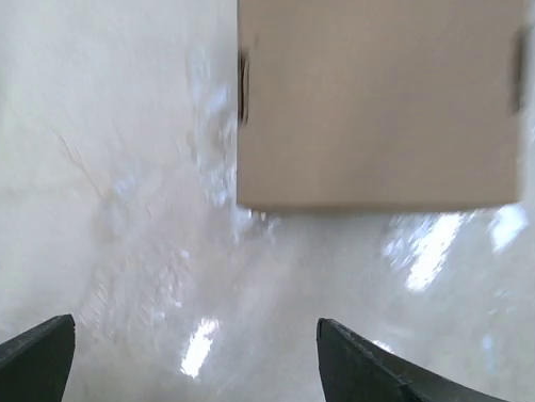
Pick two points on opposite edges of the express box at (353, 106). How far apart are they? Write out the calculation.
Actual size ≈ 11.0 cm
Edges: (238, 106), (522, 106)
Size in pixels = 522 − 238 = 284 px
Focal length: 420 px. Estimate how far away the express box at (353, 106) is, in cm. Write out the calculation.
Distance = focal length × actual size ÷ size in pixels = 420 × 11.0 ÷ 284 = 16.3 cm
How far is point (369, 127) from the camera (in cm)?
16.9
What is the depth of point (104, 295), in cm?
26.4
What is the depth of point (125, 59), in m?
0.250
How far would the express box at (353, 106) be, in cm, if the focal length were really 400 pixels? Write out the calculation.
Distance = focal length × actual size ÷ size in pixels = 400 × 11.0 ÷ 284 = 15.5 cm
